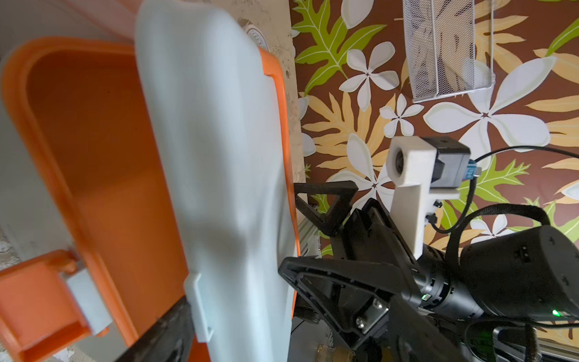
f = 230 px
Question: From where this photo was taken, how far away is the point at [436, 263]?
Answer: 20.3 centimeters

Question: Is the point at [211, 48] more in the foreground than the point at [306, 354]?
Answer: Yes

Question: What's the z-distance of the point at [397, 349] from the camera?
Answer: 8.7 centimeters

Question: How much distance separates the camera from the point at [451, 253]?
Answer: 20.5 centimeters

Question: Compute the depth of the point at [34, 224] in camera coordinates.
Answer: 18.3 centimeters

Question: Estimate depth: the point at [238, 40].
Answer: 8.0 centimeters

